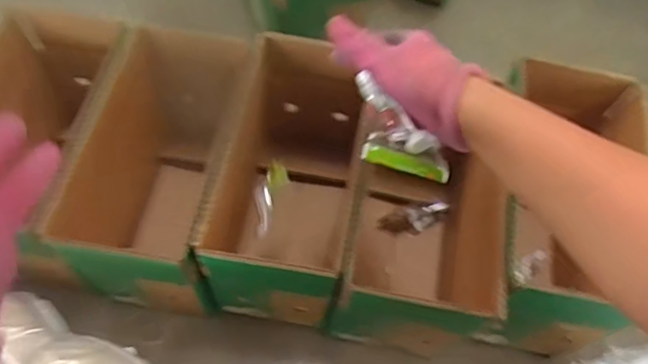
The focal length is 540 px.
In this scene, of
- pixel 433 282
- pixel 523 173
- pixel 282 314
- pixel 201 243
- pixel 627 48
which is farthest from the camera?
pixel 627 48

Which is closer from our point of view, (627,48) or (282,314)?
(282,314)

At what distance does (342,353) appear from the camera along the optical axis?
666 mm

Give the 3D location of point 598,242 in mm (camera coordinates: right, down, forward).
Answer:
(154, 34, 304)

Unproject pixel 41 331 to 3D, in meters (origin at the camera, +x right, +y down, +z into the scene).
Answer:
(-0.298, 0.157, 0.572)

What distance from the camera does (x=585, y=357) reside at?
25.32 inches

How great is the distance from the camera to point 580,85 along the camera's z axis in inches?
24.55

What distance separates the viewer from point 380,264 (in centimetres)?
72.7

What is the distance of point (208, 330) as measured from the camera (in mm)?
702

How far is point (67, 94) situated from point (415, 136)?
541mm

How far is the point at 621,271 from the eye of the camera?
296 millimetres

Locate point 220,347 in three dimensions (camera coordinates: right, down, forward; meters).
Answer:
(-0.130, 0.207, 0.679)

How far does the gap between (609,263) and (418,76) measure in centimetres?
17.3

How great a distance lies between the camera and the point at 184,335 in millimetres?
693

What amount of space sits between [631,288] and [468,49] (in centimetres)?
65.2

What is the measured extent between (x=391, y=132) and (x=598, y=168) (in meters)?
0.169

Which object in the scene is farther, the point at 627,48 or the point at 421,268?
the point at 627,48

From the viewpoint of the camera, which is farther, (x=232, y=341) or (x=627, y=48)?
(x=627, y=48)

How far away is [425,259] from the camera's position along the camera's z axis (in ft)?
2.390

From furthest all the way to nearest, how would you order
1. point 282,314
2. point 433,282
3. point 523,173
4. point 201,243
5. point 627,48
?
1. point 627,48
2. point 433,282
3. point 282,314
4. point 201,243
5. point 523,173

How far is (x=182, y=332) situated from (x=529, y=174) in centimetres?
51.4

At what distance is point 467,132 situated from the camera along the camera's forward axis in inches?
14.65

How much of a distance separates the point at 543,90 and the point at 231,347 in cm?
48.9
